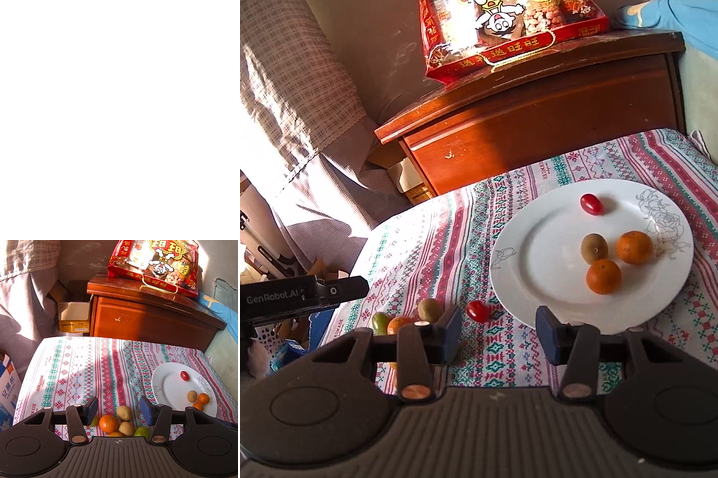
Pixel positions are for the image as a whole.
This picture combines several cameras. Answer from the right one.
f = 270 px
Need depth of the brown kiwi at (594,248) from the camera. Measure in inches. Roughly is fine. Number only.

9

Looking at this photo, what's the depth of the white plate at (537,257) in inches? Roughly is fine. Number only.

11

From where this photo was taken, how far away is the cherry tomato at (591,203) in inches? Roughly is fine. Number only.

11

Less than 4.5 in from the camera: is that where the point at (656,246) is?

no

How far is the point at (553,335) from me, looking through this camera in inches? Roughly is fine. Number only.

4

